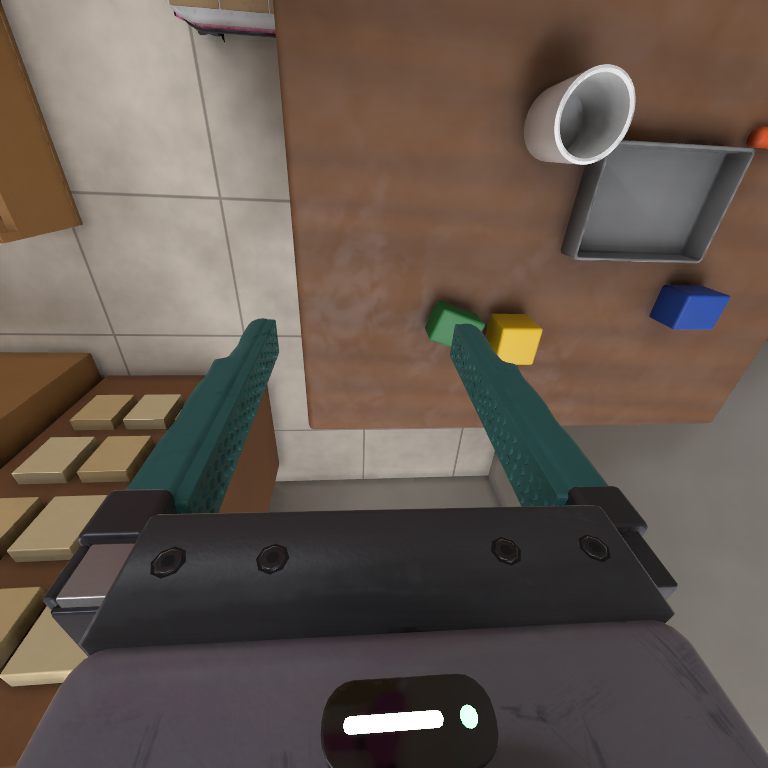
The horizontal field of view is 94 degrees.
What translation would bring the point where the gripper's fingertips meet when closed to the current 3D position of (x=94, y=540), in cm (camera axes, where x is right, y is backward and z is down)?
(-4.4, 10.3, 5.0)

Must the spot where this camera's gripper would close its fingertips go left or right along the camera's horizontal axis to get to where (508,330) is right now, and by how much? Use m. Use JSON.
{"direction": "right", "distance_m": 0.139}

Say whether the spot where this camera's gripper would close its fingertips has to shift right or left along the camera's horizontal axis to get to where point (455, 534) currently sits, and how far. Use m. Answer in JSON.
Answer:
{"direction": "right", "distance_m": 0.020}

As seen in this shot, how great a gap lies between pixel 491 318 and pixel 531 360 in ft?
0.212

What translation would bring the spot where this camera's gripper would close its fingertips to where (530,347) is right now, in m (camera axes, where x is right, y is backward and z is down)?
(0.168, -0.222, -0.018)

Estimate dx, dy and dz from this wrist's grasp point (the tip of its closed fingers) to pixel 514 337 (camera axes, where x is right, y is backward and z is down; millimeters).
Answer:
(148, -214, -28)

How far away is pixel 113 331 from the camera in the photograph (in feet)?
3.879

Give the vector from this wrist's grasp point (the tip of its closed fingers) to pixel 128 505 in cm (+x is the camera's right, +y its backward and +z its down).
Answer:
(-4.2, 9.7, 4.5)

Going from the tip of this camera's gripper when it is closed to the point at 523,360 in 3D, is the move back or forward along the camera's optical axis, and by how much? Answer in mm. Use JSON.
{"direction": "forward", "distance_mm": 231}

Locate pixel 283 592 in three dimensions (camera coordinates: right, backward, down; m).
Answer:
(-0.014, -0.050, 0.029)

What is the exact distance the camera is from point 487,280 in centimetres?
39.2

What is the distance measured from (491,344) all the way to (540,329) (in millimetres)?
53

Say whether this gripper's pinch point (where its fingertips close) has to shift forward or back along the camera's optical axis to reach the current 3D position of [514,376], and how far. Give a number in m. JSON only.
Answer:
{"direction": "back", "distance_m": 0.040}

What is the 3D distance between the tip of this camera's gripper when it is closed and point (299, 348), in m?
1.144

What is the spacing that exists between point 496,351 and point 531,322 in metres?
0.050

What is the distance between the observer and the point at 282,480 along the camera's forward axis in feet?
5.254

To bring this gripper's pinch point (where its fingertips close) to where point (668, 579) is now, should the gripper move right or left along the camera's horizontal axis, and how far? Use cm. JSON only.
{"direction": "right", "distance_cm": 6.1}

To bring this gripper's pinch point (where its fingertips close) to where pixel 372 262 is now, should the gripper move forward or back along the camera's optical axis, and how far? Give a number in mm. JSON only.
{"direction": "forward", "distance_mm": 206}

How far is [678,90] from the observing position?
12.40 inches

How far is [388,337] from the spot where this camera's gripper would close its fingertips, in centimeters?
25.5
